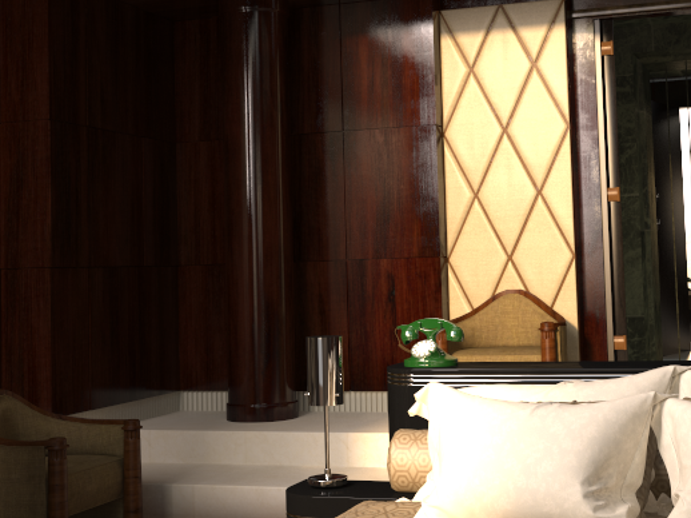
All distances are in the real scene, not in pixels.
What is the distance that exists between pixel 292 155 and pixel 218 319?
34.6 inches

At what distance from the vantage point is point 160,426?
5307mm

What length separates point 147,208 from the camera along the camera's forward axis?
5622 millimetres

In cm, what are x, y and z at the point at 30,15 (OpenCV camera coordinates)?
(-131, -102, 495)

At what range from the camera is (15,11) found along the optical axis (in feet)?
16.3

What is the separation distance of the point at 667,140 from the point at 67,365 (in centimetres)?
384

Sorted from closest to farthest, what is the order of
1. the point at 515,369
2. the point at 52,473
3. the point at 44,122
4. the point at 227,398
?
the point at 515,369
the point at 52,473
the point at 44,122
the point at 227,398

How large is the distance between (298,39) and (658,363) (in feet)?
10.1

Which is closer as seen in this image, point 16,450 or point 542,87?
point 16,450

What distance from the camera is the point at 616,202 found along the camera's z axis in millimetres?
5386

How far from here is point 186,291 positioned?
5.88m

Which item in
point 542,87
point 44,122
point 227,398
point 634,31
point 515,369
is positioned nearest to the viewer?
point 515,369

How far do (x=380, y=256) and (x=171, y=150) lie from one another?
3.92 feet

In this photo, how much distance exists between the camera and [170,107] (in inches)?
230

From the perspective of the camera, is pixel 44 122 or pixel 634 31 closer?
pixel 44 122

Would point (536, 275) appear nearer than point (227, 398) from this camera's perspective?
Yes

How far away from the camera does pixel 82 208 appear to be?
5116 mm

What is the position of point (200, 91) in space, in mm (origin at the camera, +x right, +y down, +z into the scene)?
(-714, -828, 5848)

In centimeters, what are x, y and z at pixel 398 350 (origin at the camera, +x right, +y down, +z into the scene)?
(24, 42, 548)

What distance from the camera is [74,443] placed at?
4.41m

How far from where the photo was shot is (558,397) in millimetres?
2815

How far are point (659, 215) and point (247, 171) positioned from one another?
113 inches

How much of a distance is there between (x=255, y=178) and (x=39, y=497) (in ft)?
6.23
